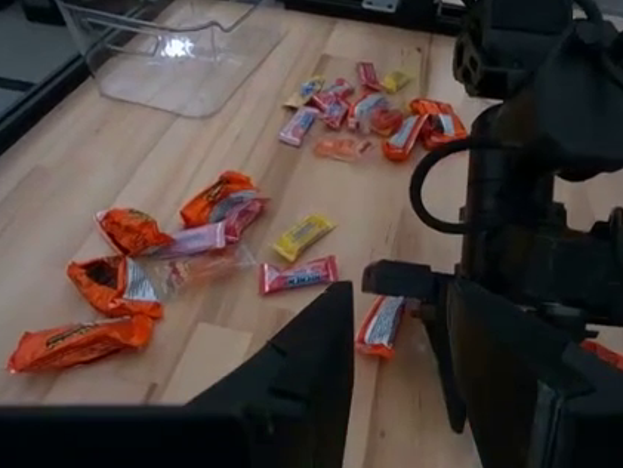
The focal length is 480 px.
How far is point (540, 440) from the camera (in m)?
0.06
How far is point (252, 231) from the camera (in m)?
0.41
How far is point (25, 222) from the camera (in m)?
0.40
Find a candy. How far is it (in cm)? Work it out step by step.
Location: (315, 273)
Edges: (261, 279), (336, 270)
Apparent size = sqrt((336 - 261)^2 + (279 - 270)^2) = 76 px
Real size ≈ 5.9 cm
Distance = focal length * real size / apparent size = 480 * 5.9 / 76 = 37.3 cm
